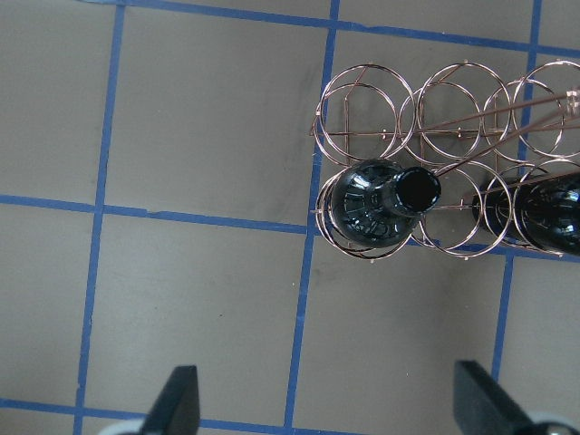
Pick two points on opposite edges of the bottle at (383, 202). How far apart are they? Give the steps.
Physical span ≈ 6.8 cm
Endpoints: (373, 248), (393, 162)
Span in pixels = √((393 - 373)² + (248 - 162)²) = 88 px
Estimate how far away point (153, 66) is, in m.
0.475
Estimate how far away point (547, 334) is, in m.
0.492
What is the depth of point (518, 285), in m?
0.490
